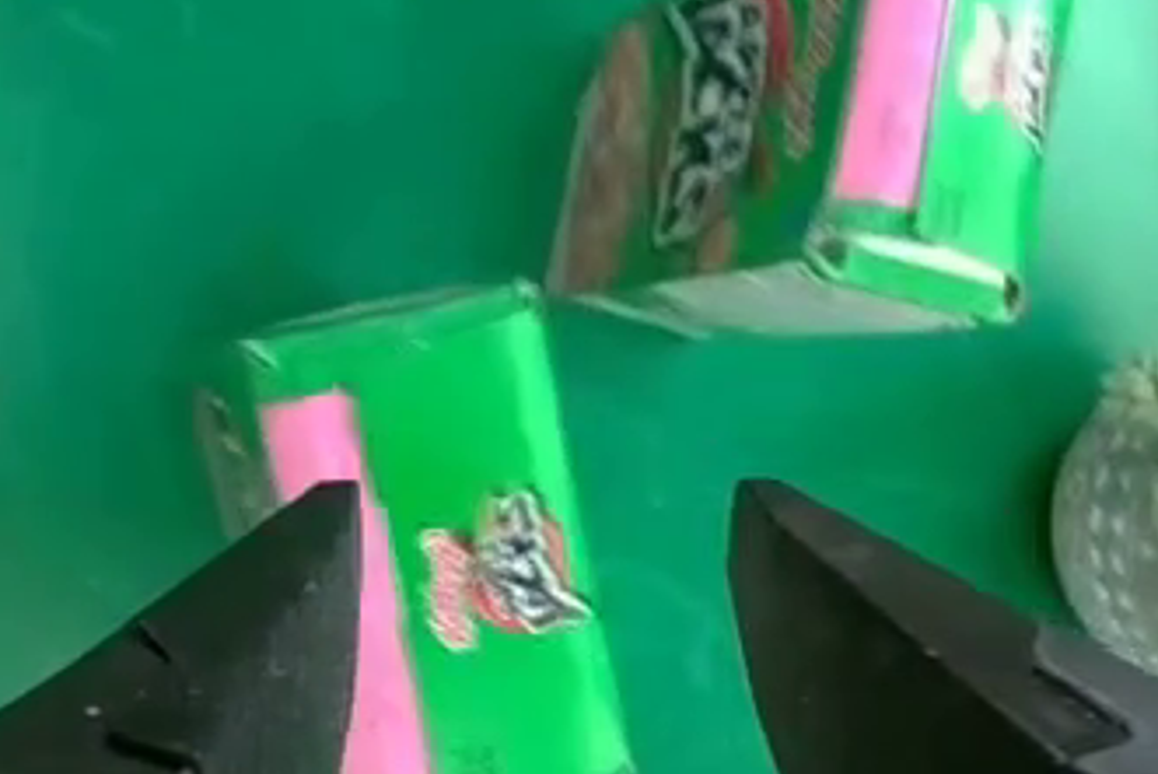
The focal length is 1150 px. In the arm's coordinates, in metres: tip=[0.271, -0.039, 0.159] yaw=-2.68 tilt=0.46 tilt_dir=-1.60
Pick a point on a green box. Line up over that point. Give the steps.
Green box: at (418, 583)
Where the gripper would land: (486, 507)
Error right in the image ≈ -0.009 m
Error up in the image ≈ -0.009 m
Image right, in the arm's axes = (cos(yaw), sin(yaw)) = (cos(-2.68), sin(-2.68)) = (-0.895, -0.445)
Image up, in the arm's axes = (-sin(yaw), cos(yaw)) = (0.445, -0.895)
Move = error right * image right + error up * image up = -0.009 * (-0.895, -0.445) + (-0.009) * (0.445, -0.895) = (0.004, 0.012) m
Target = tip + move = (0.271, -0.039) + (0.004, 0.012) = (0.275, -0.027) m
Length of the move = sqrt(0.004^2 + 0.012^2) = 0.013 m
Already lined up (within 0.02 m)? 0.013 < 0.02, so yes
